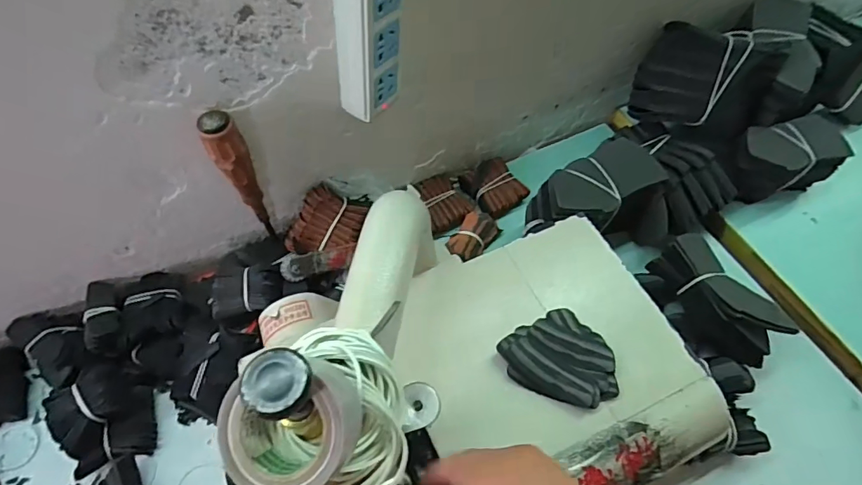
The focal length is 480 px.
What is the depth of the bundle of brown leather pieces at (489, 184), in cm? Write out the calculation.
Edges: (479, 163), (517, 206)
Actual span ≈ 7.6 cm
Span in pixels = sqrt((517 - 479)^2 + (206 - 163)^2) = 57 px
Distance from the camera = focal length * actual span / span in pixels = 480 * 7.6 / 57 = 64.0 cm
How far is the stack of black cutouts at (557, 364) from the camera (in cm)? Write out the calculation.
Edges: (547, 312), (596, 408)
Actual span ≈ 8.6 cm
Span in pixels = sqrt((596 - 547)^2 + (408 - 312)^2) = 108 px
Distance from the camera = focal length * actual span / span in pixels = 480 * 8.6 / 108 = 38.2 cm
